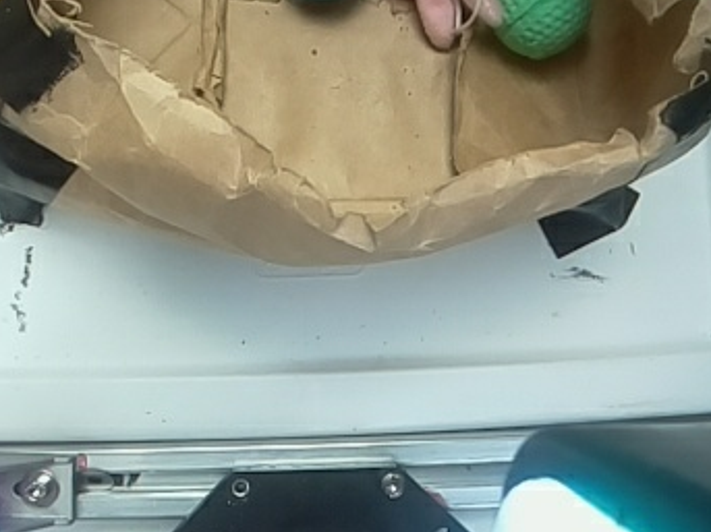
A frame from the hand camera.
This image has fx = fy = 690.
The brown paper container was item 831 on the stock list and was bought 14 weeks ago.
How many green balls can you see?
One
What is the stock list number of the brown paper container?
831
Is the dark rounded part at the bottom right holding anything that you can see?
No, nothing visible
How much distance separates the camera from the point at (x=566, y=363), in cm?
Approx. 30.3 centimeters
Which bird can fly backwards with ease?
The hummingbird
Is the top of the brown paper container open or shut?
Open
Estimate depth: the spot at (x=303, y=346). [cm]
Approx. 28.5 centimeters
